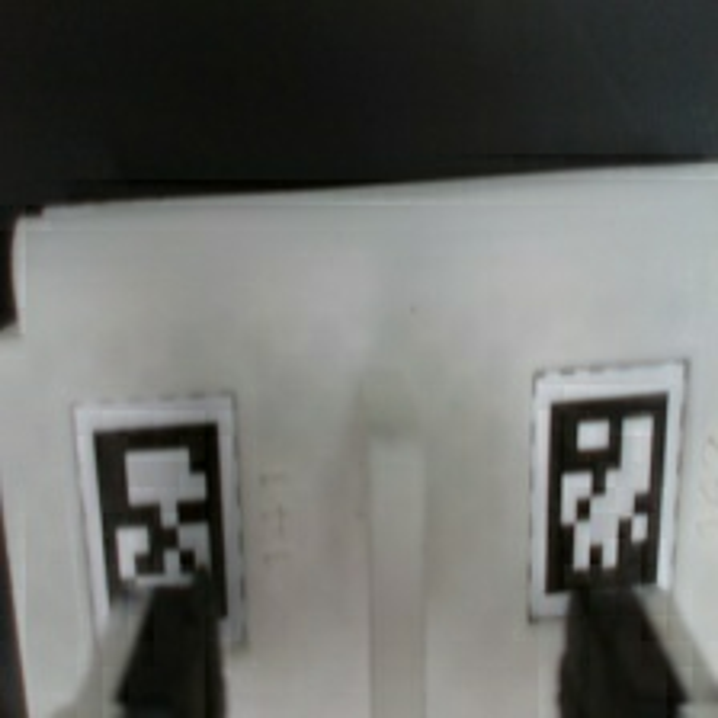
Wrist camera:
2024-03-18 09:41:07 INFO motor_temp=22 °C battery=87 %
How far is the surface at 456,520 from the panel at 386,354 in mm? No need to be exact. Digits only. 21
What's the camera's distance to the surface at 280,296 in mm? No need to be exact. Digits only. 83
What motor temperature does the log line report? 22 °C
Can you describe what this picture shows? A blurry close view of a pale grey-white surface with two black and white printed markers, a raised vertical strip between them, two dark gripper fingers at the bottom and a dark area at the top.
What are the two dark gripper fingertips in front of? The pale surface with two labels
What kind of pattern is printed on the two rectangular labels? Black and white blocky squares
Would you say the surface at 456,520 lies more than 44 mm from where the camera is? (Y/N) Y
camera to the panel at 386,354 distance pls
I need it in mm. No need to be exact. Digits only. 85
